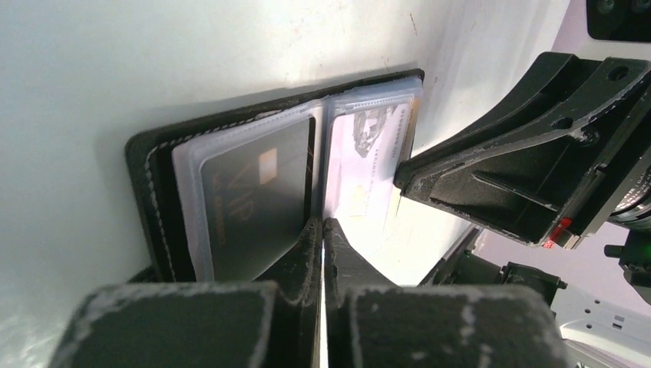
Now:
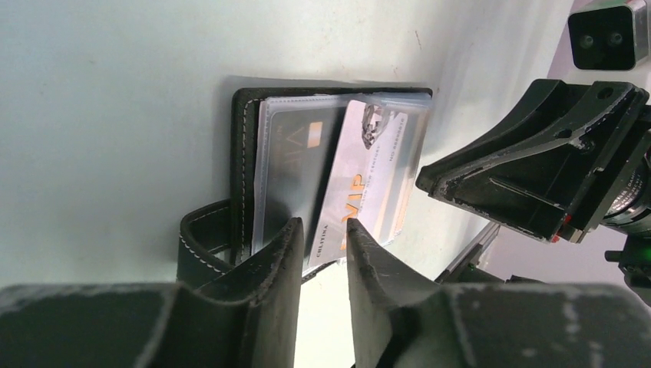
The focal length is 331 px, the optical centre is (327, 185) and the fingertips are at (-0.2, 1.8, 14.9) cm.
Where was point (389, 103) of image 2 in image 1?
[368, 99]
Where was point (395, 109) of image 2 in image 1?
[381, 105]
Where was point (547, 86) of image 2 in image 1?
[556, 61]
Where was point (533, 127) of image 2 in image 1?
[533, 113]
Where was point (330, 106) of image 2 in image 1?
[290, 124]
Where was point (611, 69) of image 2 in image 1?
[630, 40]
